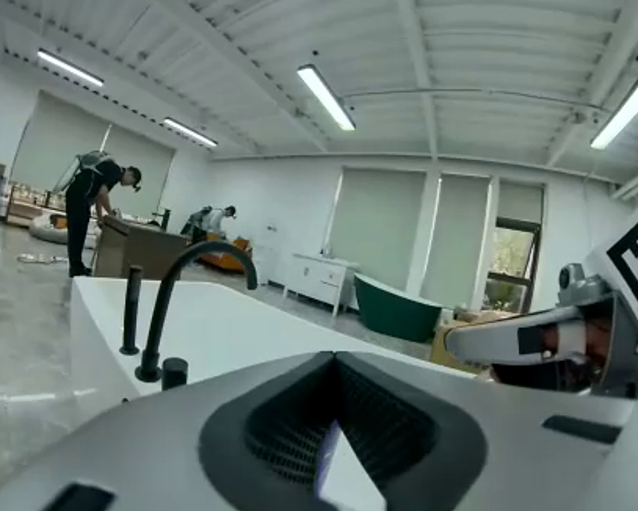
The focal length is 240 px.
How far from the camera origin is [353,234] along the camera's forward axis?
4.017 m

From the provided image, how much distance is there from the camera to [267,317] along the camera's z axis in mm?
1016

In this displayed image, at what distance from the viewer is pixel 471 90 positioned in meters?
1.672

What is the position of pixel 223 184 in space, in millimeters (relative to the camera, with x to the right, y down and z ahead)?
(-2363, -1730, 5443)

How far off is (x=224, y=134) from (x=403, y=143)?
335.8 cm

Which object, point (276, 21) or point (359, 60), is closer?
point (276, 21)

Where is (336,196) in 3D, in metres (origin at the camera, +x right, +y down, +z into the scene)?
(0.306, -1.055, 4.128)

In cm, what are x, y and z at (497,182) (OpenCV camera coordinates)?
(267.9, -106.5, 290.2)

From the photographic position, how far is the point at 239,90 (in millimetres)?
2882

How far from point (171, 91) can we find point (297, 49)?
251.9cm

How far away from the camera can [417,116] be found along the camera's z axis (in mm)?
2647

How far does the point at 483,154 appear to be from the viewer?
9.247 feet

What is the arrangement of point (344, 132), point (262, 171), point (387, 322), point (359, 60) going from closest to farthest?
1. point (359, 60)
2. point (387, 322)
3. point (344, 132)
4. point (262, 171)

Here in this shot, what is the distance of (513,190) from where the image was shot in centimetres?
287.0

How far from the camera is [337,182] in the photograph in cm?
411.8

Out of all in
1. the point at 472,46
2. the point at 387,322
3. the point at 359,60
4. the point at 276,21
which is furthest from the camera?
the point at 387,322

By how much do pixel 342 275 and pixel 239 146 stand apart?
3.461m

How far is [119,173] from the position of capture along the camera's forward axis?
209.8 centimetres

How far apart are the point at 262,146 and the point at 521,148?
189.76 inches

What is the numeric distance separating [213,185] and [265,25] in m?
4.385

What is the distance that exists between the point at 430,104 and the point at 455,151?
4.171 feet

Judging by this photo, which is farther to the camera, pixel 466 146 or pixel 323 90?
pixel 466 146

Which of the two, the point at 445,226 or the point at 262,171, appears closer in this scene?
the point at 445,226
